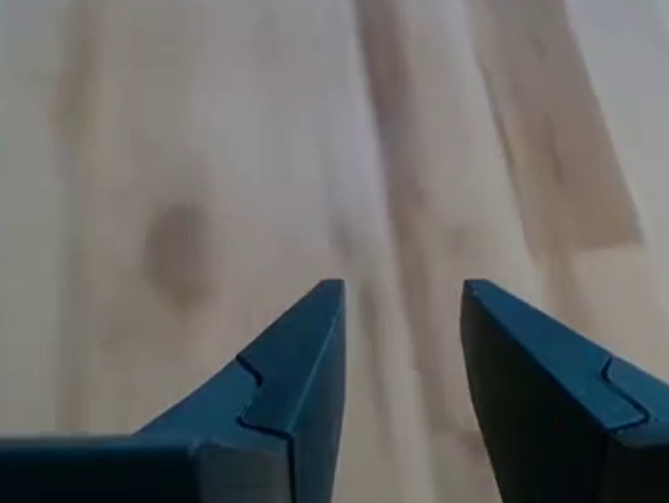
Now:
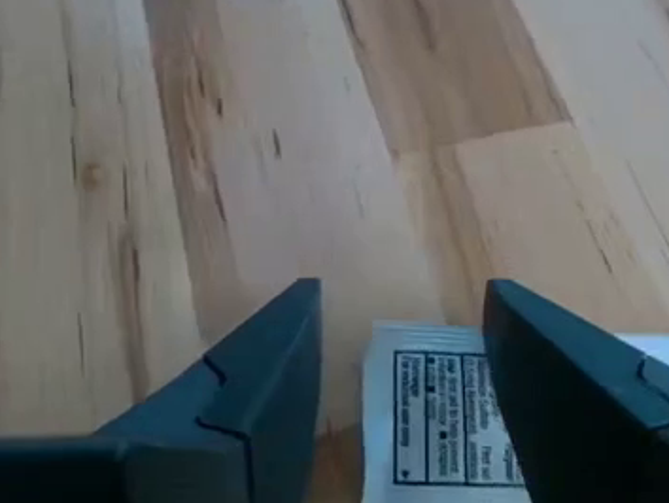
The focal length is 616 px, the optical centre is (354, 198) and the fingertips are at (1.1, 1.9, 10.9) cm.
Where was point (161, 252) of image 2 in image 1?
[391, 304]
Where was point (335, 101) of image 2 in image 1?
[496, 201]
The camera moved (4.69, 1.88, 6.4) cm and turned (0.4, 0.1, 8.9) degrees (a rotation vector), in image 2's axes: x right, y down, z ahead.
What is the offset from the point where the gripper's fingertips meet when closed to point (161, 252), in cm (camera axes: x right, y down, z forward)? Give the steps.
Same point in image 1: (391, 304)
Lens distortion: small
Without the rotation = (391, 304) rotated by (-0.4, -0.1, -8.9) degrees = (406, 301)
Shift in x = 406 − 161 = 245 px
Pixels from centre = 406 − 354 = 52 px
Depth = (focal length × move right − pixels from centre × move ahead) / shift = (616 × 4.69 − 52 × 6.4) / 245 = (2889.04 − 332.8) / 245 = 2556.24 / 245 = 10.4 cm
Right of the camera = (x − centre x) × depth / focal length = (161 − 354) × 10.4 / 616 = -3.3 cm
Down from the camera = (y − centre y) × depth / focal length = (252 − 198) × 10.4 / 616 = 0.9 cm
From the fingertips = (right, down, depth) − fingertips = (-3.3, 0.9, 10.4) − (1.1, 1.9, 10.9) = (-4.4, -1.0, -0.5) cm
Would the fingertips close on that exact spot? maybe
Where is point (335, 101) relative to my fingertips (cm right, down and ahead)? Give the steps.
Same point in image 1: (496, 201)
Lens distortion: small
Without the rotation = (496, 201) rotated by (-0.4, -0.1, -8.9) degrees = (494, 183)
Shift in x = 494 − 335 = 159 px
Pixels from centre = 494 − 354 = 140 px
Depth = (focal length × move right − pixels from centre × move ahead) / shift = (616 × 4.69 − 140 × 6.4) / 159 = (2889.04 − 896) / 159 = 1993.04 / 159 = 12.5 cm
Right of the camera = (x − centre x) × depth / focal length = (335 − 354) × 12.5 / 616 = -0.4 cm
Down from the camera = (y − centre y) × depth / focal length = (101 − 198) × 12.5 / 616 = -2.0 cm
From the fingertips = (right, down, depth) − fingertips = (-0.4, -2.0, 12.5) − (1.1, 1.9, 10.9) = (-1.5, -3.9, 1.6) cm
Would the fingertips close on that exact spot? no
